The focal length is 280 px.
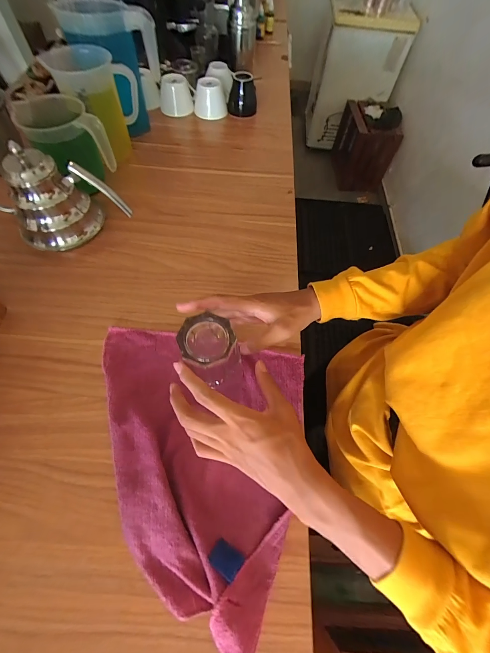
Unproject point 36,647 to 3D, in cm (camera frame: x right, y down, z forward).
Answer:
(-20.6, 31.7, 27.2)

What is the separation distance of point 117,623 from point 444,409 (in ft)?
1.278

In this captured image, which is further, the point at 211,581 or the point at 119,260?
the point at 119,260

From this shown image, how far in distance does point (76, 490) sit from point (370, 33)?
2642mm

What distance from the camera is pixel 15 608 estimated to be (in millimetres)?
284

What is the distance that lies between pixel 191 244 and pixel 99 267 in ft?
0.561

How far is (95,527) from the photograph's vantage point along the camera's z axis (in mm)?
320

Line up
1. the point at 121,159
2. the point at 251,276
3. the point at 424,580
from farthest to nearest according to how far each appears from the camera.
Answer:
the point at 121,159, the point at 251,276, the point at 424,580

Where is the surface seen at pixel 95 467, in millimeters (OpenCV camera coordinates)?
(-189, 178, 349)

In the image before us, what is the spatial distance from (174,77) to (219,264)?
0.578 meters

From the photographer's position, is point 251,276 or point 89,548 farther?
point 251,276

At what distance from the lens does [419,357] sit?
276 mm

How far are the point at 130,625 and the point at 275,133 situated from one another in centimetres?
97.2

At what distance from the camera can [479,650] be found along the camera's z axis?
19.6 cm

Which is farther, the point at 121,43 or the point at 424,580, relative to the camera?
the point at 121,43

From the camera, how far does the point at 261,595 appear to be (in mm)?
289

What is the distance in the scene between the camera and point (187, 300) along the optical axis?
47.7 centimetres

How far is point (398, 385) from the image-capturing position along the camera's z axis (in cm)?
29.3

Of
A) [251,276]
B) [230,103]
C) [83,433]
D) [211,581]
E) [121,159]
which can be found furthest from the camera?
[230,103]

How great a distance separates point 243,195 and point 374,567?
628 millimetres

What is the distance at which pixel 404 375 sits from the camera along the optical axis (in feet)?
0.949

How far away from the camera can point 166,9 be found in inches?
29.57

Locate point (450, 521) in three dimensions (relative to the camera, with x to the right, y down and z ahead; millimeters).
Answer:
(175, 166, 235)
